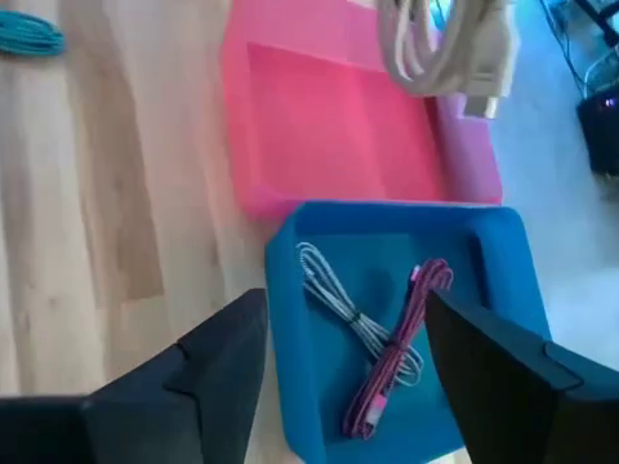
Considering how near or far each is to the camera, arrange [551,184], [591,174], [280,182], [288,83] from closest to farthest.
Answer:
1. [280,182]
2. [288,83]
3. [551,184]
4. [591,174]

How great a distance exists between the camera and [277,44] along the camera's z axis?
403mm

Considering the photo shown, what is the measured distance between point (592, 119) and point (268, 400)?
275.2 cm

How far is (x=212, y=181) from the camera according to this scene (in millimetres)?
334

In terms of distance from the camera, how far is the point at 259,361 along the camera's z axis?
95 millimetres

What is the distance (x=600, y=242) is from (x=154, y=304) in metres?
2.599

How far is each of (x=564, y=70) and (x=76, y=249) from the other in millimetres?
3017

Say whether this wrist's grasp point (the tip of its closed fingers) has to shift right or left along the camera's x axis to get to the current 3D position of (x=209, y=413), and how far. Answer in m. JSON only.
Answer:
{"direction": "left", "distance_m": 0.027}

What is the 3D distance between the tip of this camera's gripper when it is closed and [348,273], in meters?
0.264

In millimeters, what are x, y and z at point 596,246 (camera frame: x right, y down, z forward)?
(1548, 80, 2229)

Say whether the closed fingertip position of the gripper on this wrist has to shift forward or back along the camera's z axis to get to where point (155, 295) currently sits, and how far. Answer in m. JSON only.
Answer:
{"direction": "forward", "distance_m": 0.182}

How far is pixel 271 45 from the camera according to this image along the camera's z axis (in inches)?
15.75

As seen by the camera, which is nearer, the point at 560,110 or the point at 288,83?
the point at 288,83

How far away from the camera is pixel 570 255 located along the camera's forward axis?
6.918 ft

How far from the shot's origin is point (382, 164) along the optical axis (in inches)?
16.86

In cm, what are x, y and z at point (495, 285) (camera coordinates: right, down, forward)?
(19.1, 5.5, 42.7)

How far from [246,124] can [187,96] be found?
0.081 m

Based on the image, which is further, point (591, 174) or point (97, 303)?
point (591, 174)

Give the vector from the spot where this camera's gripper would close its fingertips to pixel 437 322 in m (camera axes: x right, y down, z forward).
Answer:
(0.018, 0.002, -0.012)

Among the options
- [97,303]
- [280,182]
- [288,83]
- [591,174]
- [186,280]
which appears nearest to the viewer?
[97,303]

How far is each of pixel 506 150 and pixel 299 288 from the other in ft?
6.735

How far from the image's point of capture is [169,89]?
0.336 metres

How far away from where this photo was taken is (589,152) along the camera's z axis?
7.795 feet

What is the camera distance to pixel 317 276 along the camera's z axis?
341 millimetres

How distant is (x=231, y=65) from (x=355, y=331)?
24.2 centimetres

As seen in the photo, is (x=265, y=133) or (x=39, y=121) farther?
(x=265, y=133)

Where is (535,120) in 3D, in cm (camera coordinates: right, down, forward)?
(121.6, -60.0, 223.0)
